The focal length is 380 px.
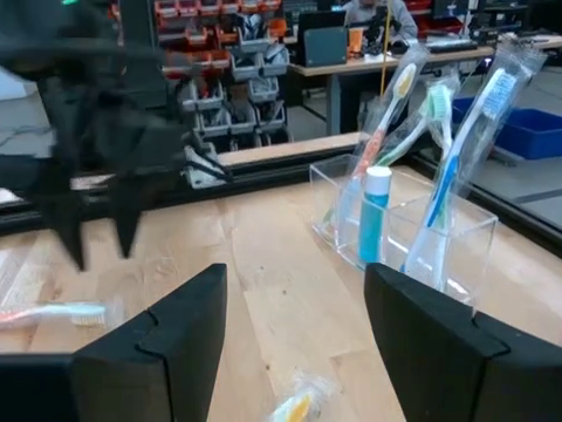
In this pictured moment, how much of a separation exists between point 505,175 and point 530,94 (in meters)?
2.370

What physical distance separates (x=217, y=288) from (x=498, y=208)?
0.439 metres

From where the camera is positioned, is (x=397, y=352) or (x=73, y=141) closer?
(x=397, y=352)

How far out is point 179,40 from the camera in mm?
1933

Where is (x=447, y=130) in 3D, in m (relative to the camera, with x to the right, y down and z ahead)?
(0.143, -0.069, 0.334)

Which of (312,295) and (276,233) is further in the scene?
(276,233)

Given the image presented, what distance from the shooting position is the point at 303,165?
1.864ft

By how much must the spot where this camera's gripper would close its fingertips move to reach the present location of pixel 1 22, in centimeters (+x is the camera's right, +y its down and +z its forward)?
(-15.9, -12.3, 9.0)

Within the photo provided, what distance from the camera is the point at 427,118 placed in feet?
1.165

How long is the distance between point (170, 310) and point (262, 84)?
209.9 cm

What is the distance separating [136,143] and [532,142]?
120.54 inches

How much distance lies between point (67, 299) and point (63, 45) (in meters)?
0.245

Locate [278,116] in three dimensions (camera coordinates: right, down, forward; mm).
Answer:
(-21, -539, 2168)

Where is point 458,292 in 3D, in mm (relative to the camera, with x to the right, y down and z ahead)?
(153, 71, 335)

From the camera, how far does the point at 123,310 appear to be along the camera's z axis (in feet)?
1.117

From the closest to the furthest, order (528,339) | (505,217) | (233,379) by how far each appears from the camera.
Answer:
1. (528,339)
2. (233,379)
3. (505,217)

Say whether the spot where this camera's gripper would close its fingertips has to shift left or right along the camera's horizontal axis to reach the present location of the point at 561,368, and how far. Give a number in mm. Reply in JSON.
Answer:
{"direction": "right", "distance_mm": 29}

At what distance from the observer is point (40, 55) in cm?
21.3

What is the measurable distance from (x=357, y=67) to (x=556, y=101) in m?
3.037

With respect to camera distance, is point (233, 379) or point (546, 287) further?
point (546, 287)

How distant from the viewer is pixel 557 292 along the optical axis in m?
0.334

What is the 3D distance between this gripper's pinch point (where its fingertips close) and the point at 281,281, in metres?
0.261

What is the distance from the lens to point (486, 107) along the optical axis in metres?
0.272

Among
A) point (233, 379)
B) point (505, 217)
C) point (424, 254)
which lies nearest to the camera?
point (233, 379)

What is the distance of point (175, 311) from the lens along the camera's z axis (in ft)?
0.236

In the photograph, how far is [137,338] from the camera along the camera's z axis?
0.201 feet

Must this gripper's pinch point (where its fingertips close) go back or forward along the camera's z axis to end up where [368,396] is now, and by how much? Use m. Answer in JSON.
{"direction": "forward", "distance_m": 0.145}
